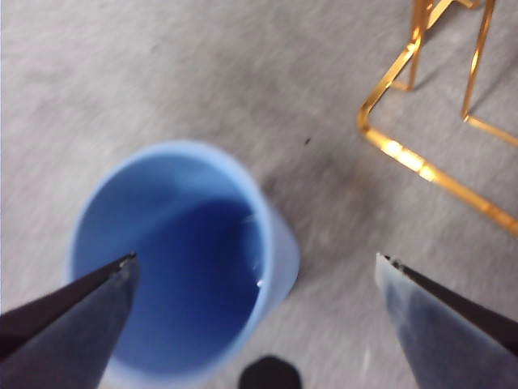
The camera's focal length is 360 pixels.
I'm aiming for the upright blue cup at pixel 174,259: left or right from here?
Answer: Left
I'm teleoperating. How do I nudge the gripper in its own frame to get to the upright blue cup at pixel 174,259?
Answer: Left: 4.7 centimeters, down: 2.9 centimeters, forward: 5.0 centimeters
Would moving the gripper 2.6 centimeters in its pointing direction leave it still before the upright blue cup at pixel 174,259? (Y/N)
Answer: Y
